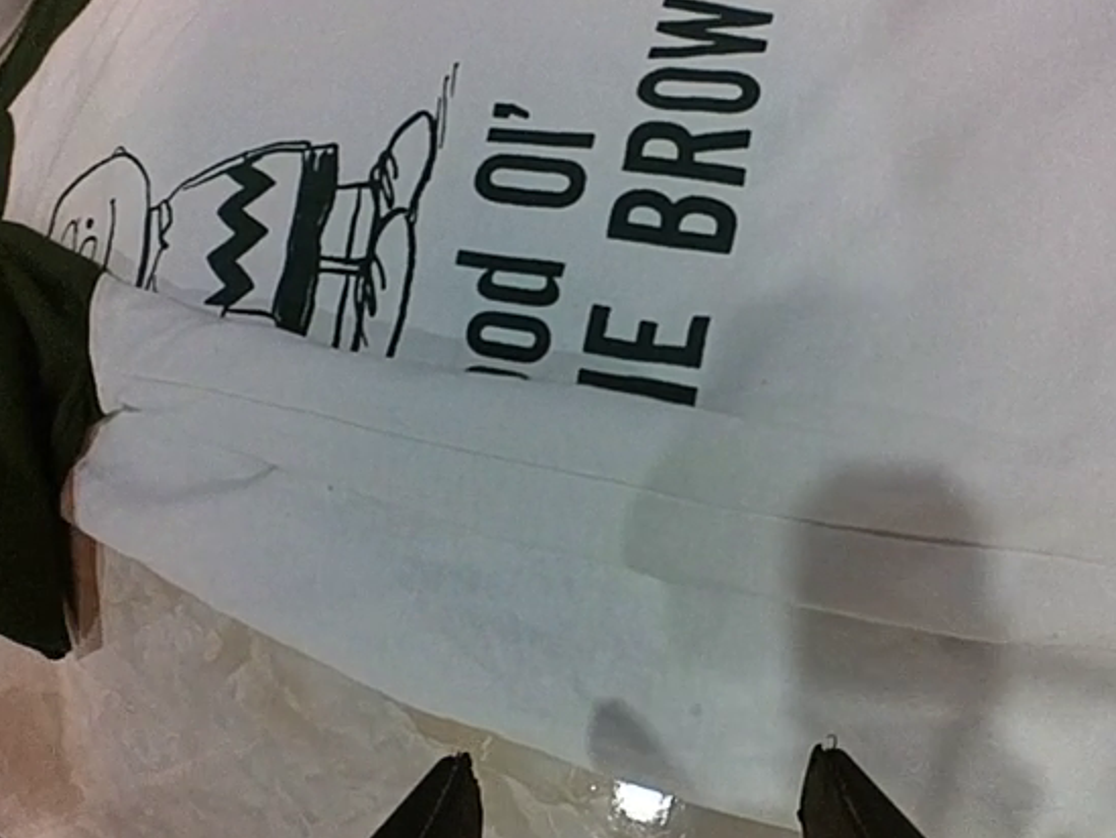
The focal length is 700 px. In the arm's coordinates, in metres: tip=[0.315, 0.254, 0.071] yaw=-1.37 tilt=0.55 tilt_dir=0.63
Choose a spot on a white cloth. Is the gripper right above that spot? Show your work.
White cloth: at (952, 525)
Going straight down, the gripper lands at: (705, 678)
Offset right in the picture ≈ 0.055 m
Offset up in the picture ≈ 0.035 m
Picture right, in the arm's axes = (cos(yaw), sin(yaw)) = (cos(-1.37), sin(-1.37)) = (0.199, -0.980)
Picture up, in the arm's axes = (-sin(yaw), cos(yaw)) = (0.980, 0.199)
Move = offset right × picture right + offset up × picture up = 0.055 × (0.199, -0.980) + 0.035 × (0.980, 0.199) = (0.045, -0.047) m
Goal = tip + move = (0.315, 0.254) + (0.045, -0.047) = (0.360, 0.207) m
Distance to move = √(0.045² + (-0.047)²) = 0.065 m
Lined up (within 0.02 m)? 0.065 ≥ 0.02, so no
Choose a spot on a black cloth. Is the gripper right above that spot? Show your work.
Black cloth: at (41, 409)
Going straight down, the gripper lands at: (705, 678)
Offset right in the picture ≈ -0.245 m
Offset up in the picture ≈ 0.072 m
Picture right, in the arm's axes = (cos(yaw), sin(yaw)) = (cos(-1.37), sin(-1.37)) = (0.199, -0.980)
Picture up, in the arm's axes = (-sin(yaw), cos(yaw)) = (0.980, 0.199)
Move = offset right × picture right + offset up × picture up = -0.245 × (0.199, -0.980) + 0.072 × (0.980, 0.199) = (0.022, 0.254) m
Goal = tip + move = (0.315, 0.254) + (0.022, 0.254) = (0.337, 0.508) m
Distance to move = √(0.022² + 0.254²) = 0.255 m
Lined up (within 0.02 m)? 0.255 ≥ 0.02, so no
